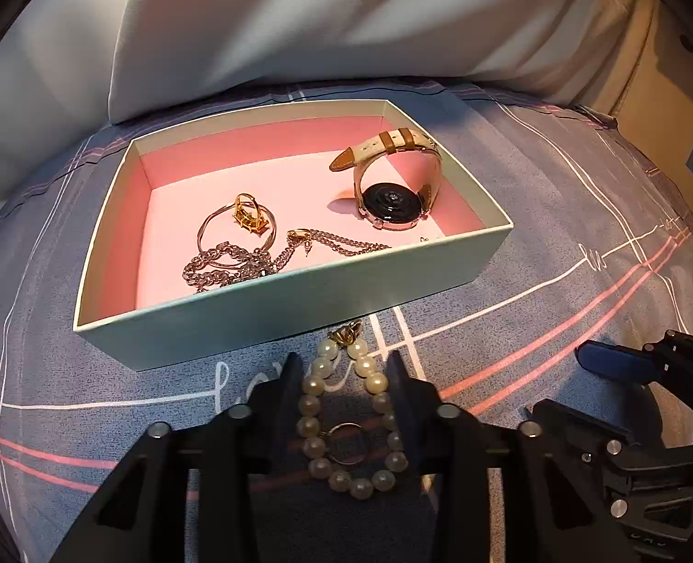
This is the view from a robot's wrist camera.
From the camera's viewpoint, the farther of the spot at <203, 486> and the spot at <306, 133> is the spot at <306, 133>.
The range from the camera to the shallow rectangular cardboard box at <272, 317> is 11.0 centimetres.
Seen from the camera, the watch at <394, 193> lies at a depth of 18.2 centimetres.
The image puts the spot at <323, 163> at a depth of 20.8 centimetres.
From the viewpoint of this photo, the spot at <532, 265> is 16.3 centimetres away.
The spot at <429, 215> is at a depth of 18.6 centimetres.
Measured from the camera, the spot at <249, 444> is 6.6 centimetres away.
